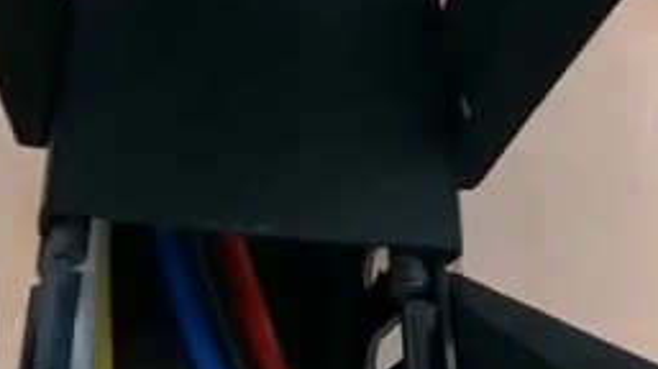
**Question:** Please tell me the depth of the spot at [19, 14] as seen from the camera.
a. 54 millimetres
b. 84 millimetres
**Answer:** b

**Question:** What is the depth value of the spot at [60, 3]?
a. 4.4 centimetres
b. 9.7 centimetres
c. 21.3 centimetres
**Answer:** b

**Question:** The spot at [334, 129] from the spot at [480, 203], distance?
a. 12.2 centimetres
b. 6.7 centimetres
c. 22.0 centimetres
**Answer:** b

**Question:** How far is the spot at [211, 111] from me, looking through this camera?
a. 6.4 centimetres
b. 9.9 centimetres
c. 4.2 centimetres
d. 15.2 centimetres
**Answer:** b

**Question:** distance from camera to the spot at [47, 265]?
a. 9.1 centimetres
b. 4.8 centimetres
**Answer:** a

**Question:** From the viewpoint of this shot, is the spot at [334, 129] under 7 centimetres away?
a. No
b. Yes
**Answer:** a

